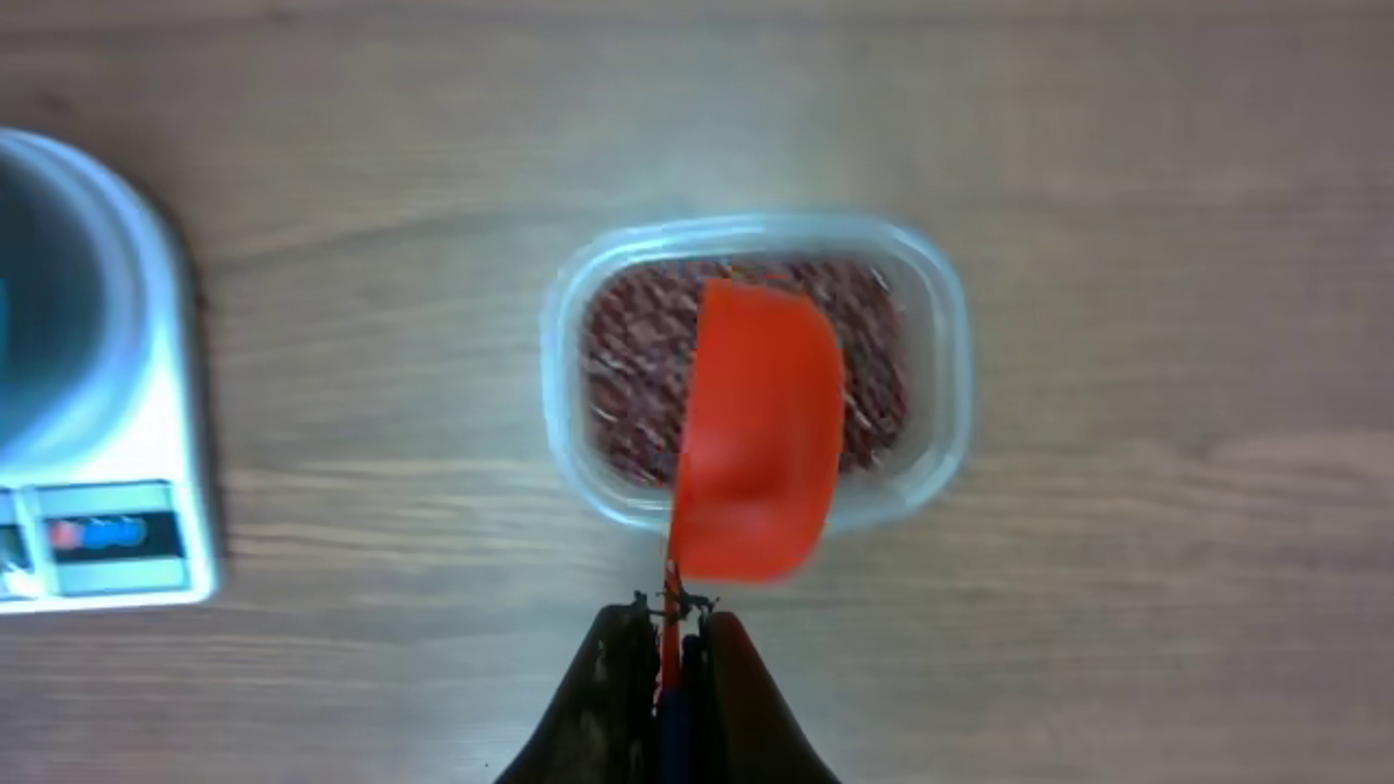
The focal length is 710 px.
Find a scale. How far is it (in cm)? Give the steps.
Position in the image: (103, 464)
Edge pixels: (108, 170), (108, 606)
Apparent size = 606 − 170 = 436 px
Physical size ≈ 20.3 cm
Distance = focal length × physical size / apparent size = 710 × 20.3 / 436 = 33.1 cm
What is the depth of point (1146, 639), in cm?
33.7
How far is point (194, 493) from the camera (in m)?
0.324
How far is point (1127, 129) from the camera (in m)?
0.323
